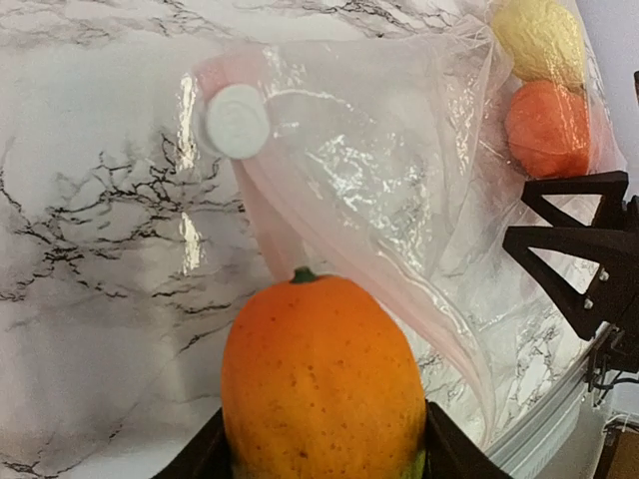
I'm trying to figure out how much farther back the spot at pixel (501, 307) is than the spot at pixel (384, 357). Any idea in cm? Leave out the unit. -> 13.6
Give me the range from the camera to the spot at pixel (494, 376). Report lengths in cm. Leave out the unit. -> 21.5
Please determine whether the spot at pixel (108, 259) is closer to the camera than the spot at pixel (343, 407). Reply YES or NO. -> NO
